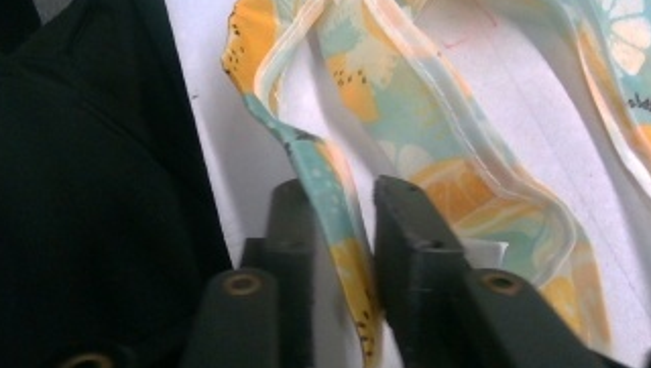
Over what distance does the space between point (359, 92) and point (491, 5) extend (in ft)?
0.233

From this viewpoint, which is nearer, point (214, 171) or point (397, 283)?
point (397, 283)

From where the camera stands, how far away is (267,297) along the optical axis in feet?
0.218

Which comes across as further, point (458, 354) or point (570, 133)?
point (570, 133)

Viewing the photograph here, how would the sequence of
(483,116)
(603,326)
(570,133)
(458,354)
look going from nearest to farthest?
(458,354)
(483,116)
(603,326)
(570,133)

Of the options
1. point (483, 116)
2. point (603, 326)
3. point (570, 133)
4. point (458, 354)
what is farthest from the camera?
point (570, 133)

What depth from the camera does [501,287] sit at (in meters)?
0.071

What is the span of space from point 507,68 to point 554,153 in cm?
3.4

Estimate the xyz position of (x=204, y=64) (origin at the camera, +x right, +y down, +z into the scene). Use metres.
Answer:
(-0.043, -0.042, 0.153)

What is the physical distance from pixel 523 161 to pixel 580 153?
1.9 cm

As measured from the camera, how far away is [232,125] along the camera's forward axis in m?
0.145

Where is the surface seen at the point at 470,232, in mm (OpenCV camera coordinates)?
(33, 11, 104)

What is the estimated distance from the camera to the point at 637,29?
0.539 ft

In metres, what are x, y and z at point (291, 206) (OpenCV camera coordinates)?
(-0.007, 0.005, 0.091)

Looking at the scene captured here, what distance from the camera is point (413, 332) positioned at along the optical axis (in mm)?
76

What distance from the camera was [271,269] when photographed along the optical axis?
75 millimetres

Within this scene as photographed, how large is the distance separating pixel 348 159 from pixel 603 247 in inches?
3.15

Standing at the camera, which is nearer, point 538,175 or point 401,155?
point 401,155

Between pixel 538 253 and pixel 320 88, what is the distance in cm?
8.4

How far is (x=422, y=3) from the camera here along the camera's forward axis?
0.528 feet

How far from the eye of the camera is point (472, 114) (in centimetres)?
10.6

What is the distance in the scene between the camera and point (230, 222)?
13.4cm

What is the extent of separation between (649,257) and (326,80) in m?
0.112
